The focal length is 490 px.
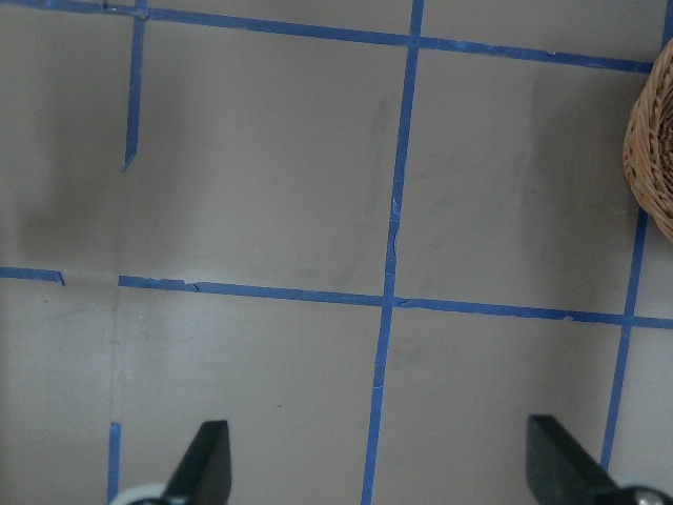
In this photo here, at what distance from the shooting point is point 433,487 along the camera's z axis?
0.483 meters

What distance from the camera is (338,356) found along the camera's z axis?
1.522 ft

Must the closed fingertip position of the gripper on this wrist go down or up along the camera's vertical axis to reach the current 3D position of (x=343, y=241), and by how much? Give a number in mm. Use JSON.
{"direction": "up", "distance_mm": 68}

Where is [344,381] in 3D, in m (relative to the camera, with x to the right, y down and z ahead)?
(0.005, 0.123, 0.467)

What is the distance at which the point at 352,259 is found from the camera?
455 mm

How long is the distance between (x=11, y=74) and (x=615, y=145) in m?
0.547

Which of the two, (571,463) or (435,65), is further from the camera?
(435,65)

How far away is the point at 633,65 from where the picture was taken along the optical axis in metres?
0.447

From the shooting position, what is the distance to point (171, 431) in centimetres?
46.5

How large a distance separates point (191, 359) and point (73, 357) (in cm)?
10.9

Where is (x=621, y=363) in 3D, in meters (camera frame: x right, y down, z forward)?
(0.278, 0.109, 0.478)

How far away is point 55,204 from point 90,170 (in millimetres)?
45

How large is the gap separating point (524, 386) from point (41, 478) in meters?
0.472

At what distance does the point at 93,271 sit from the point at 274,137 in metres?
0.206

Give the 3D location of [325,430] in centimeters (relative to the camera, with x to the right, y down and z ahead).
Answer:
(-1.3, 17.2, 47.1)

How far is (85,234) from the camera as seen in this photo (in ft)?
1.447

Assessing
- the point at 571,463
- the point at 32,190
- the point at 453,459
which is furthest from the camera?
the point at 453,459

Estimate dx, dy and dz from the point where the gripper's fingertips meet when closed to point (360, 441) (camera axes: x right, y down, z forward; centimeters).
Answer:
(0.9, 12.5, 31.4)

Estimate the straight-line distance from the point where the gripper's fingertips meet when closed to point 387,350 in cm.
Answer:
30.9

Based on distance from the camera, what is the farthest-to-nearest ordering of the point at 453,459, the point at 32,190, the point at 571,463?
the point at 453,459 → the point at 32,190 → the point at 571,463

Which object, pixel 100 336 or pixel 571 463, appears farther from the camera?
pixel 100 336

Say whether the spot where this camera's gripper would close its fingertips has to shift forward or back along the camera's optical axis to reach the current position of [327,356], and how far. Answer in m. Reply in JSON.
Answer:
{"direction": "forward", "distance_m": 0.303}

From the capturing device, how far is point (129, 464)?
46.6 cm

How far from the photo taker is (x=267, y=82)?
1.424 feet

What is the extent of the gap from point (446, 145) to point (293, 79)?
150 millimetres

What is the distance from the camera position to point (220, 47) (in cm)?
42.9
